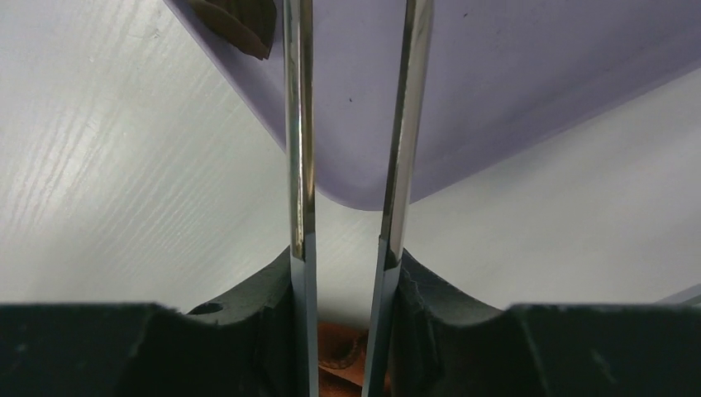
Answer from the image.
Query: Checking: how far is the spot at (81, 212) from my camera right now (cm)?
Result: 19.7 centimetres.
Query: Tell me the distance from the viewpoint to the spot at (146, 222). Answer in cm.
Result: 19.7 centimetres.
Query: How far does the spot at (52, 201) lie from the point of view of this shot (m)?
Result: 0.195 metres.
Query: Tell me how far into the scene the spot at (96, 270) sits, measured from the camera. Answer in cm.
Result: 22.3 centimetres.
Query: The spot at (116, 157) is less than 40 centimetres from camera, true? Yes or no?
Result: Yes.
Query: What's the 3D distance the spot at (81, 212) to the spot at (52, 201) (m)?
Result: 0.016 metres.
